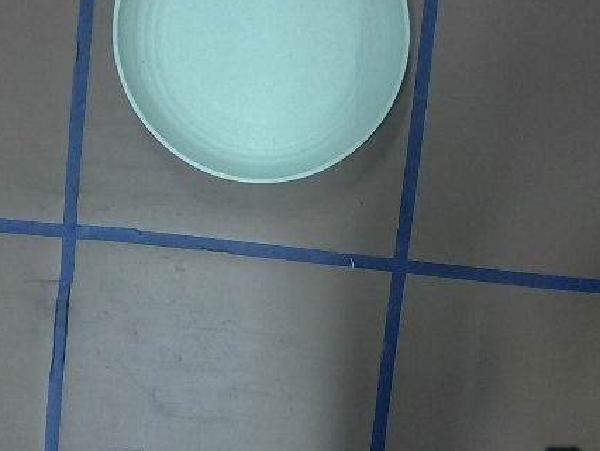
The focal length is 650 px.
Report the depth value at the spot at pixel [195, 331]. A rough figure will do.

0.48 m

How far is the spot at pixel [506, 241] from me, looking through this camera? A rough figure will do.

0.47 m

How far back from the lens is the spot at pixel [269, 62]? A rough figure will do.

0.46 m

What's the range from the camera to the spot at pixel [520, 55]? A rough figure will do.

0.46 m

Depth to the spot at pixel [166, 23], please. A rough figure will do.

0.45 m

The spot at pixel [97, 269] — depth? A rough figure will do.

0.47 m

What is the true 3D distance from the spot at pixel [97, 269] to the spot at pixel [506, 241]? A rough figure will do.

0.30 m

